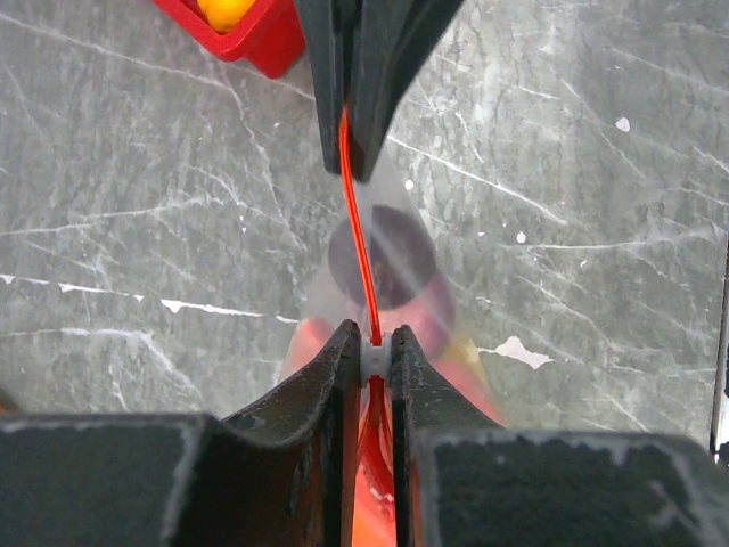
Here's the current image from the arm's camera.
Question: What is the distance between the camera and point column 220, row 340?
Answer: 41.8 cm.

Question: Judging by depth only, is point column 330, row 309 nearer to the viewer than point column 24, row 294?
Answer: Yep.

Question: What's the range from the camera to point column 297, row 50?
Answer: 41.8 cm.

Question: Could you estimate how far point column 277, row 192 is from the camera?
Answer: 41.8 cm.

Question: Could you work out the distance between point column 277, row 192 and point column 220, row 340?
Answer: 13.2 cm.

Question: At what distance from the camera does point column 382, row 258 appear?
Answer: 38.3 cm.

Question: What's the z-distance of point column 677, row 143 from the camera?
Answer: 32.3 cm.

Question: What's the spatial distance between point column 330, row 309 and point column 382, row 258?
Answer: 5.7 cm.

